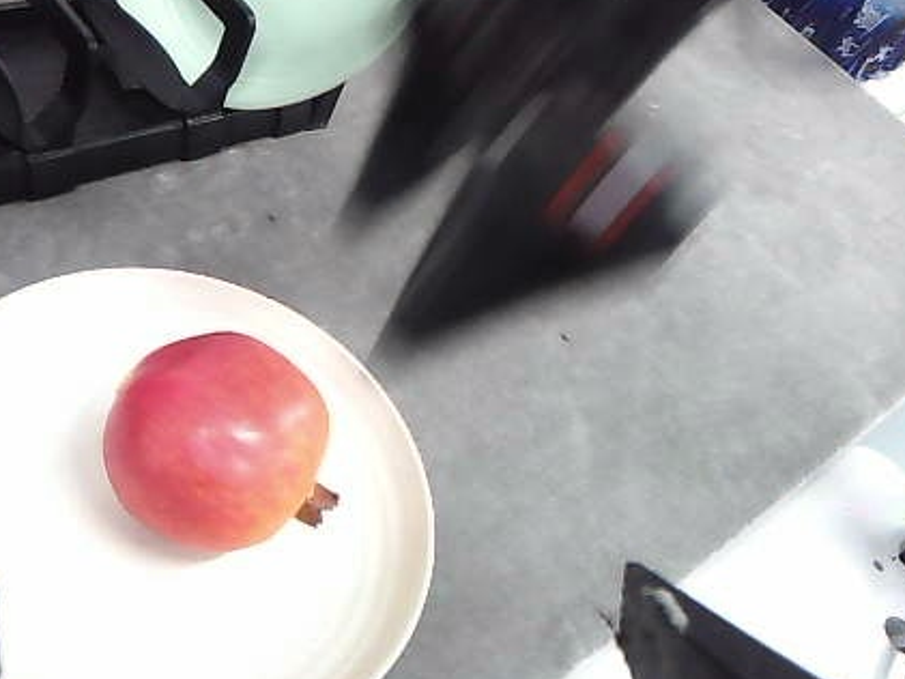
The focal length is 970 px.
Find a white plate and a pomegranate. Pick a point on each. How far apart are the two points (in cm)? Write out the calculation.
White plate: pixel (147, 647), depth ≈ 34.3 cm
Pomegranate: pixel (213, 437), depth ≈ 32.0 cm
Gap across the image ≈ 8.0 cm
Depth gap = 34.3 - 32.0 = 2.3 cm
Total distance = sqrt(gap across the image^2 + depth gap^2) = sqrt(8.0^2 + 2.3^2) = 8.3 cm
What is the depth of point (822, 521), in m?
0.50
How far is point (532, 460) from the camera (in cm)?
46.2
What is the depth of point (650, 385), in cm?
52.2
